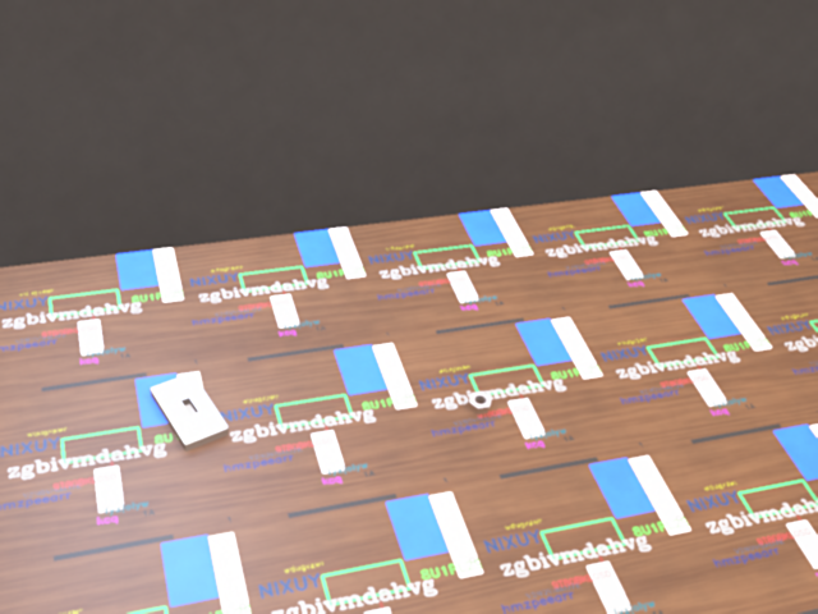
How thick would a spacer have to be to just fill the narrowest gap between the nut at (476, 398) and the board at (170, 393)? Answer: About 19 cm.
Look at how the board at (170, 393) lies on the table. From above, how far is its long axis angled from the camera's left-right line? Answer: About 57 degrees.
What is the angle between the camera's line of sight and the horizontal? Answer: About 42 degrees.
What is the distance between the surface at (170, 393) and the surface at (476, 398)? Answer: About 24 cm.
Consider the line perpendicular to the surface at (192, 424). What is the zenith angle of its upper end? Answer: About 0 degrees.
